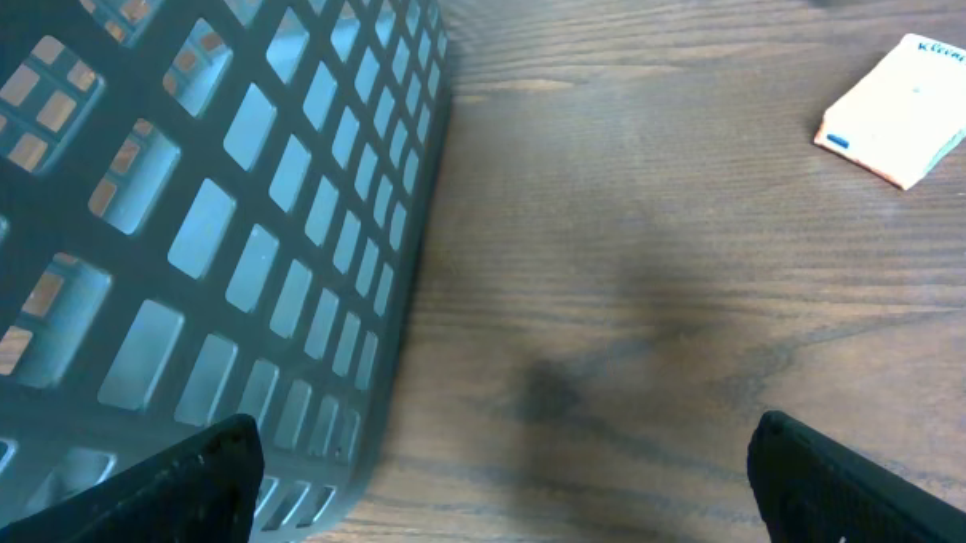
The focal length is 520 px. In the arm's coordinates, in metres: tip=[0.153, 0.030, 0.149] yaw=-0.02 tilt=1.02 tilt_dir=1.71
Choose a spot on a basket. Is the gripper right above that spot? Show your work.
Basket: at (219, 106)
Spot straight below the gripper: (588, 514)
Gap right in the image ~ -0.073 m
Gap up in the image ~ 0.084 m
Image right, in the arm's axes = (cos(yaw), sin(yaw)) = (cos(-0.02), sin(-0.02)) = (1.000, -0.020)
Image up, in the arm's axes = (-sin(yaw), cos(yaw)) = (0.020, 1.000)
Move = gap right * image right + gap up * image up = -0.073 * (1.000, -0.020) + 0.084 * (0.020, 1.000) = (-0.071, 0.085) m
Target = tip + move = (0.153, 0.030) + (-0.071, 0.085) = (0.082, 0.115) m
Length of the move = sqrt((-0.071)**2 + 0.085**2) = 0.111 m
Lined up (within 0.02 m)? 0.111 >= 0.02, so no
